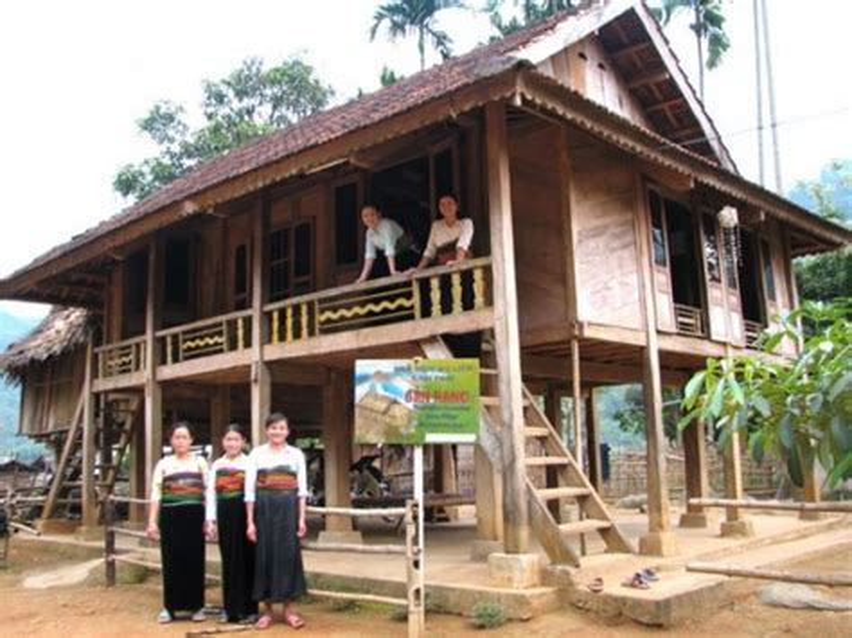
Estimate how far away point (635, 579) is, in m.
7.07
